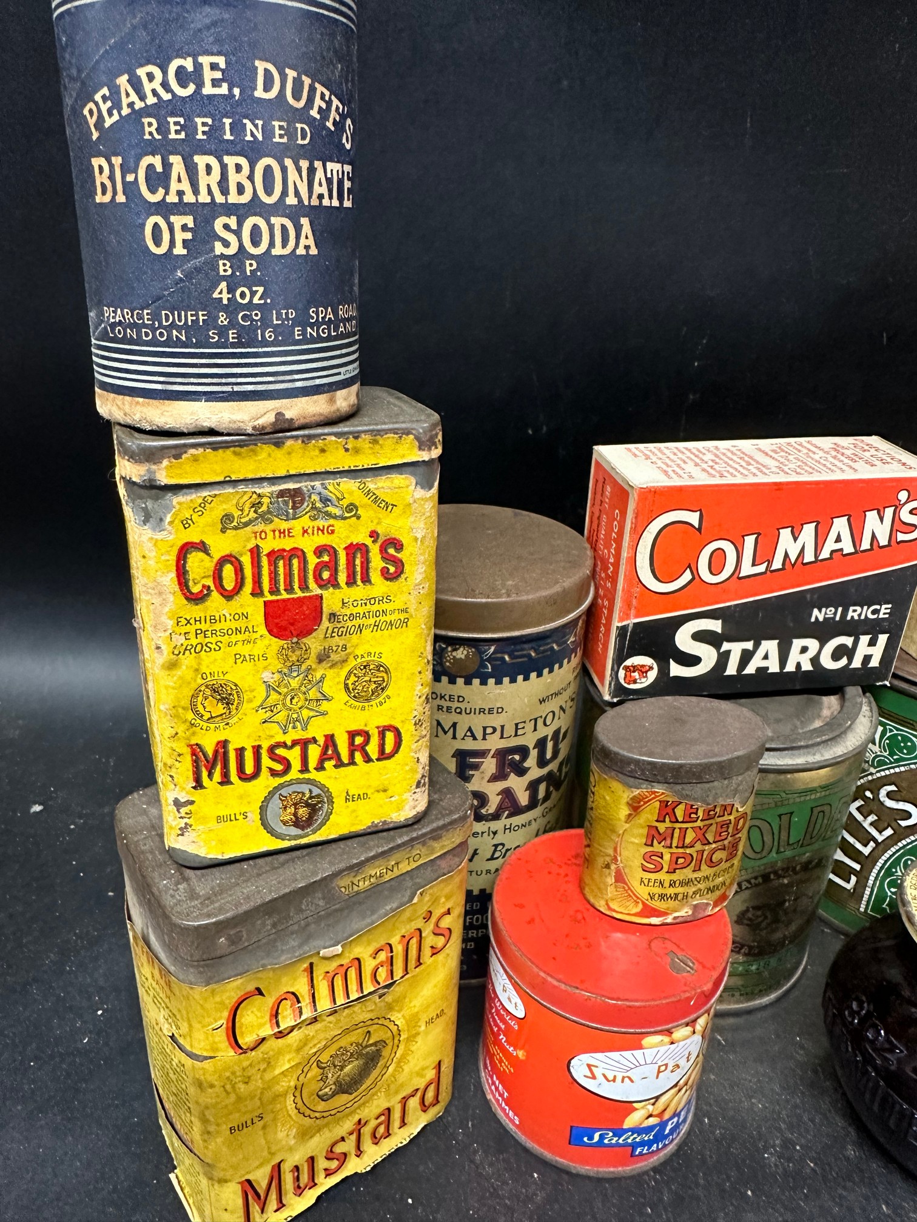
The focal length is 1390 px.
The camera sees the blue and cream cylindrical tin at [507, 684] at a depth of 15.2 inches.
In the depth comparison of the point at [567, 93] and the rusty tin lid at [281, 886], the closer one is the rusty tin lid at [281, 886].
In camera coordinates, the point at [162, 139] has a depth of 10.4 inches.
Looking through the camera, the point at [8, 354] is about 20.3 inches away.
The distance from the camera to the point at [852, 375] is 20.2 inches.
